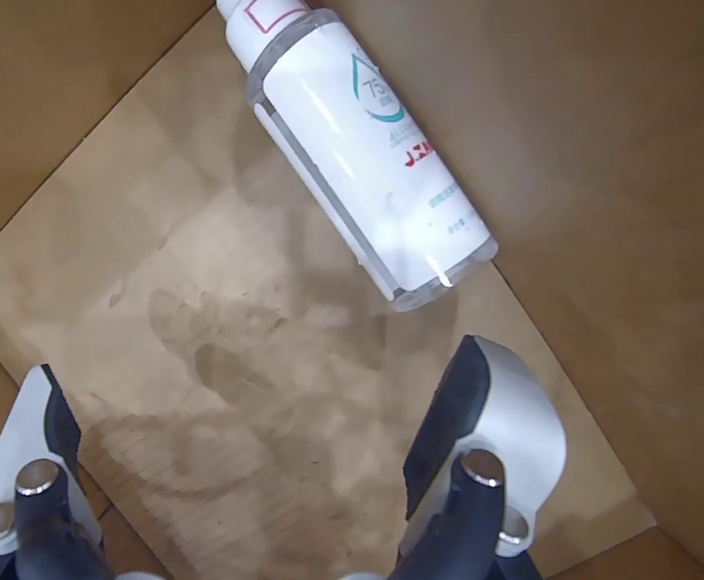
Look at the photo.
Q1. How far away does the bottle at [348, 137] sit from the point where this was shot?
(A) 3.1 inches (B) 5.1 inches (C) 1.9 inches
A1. B

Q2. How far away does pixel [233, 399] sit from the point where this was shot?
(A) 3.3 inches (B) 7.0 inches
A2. B

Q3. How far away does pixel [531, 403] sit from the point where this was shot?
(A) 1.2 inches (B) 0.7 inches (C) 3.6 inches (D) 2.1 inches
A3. C

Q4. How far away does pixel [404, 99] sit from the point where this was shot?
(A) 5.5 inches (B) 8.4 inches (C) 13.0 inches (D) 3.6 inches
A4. A

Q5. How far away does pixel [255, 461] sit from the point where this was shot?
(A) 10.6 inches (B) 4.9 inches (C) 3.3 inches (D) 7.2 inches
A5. D

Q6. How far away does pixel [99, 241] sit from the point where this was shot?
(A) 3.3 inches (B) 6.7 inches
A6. B

